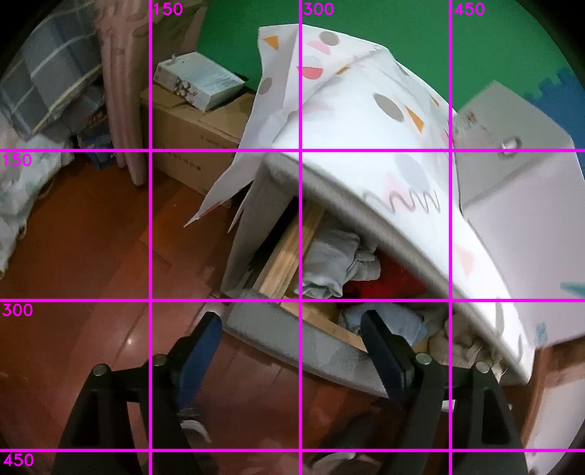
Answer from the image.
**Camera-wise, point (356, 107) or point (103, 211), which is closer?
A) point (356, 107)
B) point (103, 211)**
A)

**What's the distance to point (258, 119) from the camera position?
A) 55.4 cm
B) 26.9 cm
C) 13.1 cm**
B)

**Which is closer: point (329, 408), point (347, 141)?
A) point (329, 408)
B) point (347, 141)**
B)

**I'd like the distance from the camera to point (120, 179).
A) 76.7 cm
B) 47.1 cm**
B)

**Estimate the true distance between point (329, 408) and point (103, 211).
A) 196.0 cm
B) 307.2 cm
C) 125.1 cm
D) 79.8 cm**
D)

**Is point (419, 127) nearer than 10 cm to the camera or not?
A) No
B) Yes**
A)

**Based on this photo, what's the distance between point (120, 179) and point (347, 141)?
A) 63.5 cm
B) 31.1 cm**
A)

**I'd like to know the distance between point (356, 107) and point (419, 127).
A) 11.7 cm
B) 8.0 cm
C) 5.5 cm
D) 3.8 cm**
B)

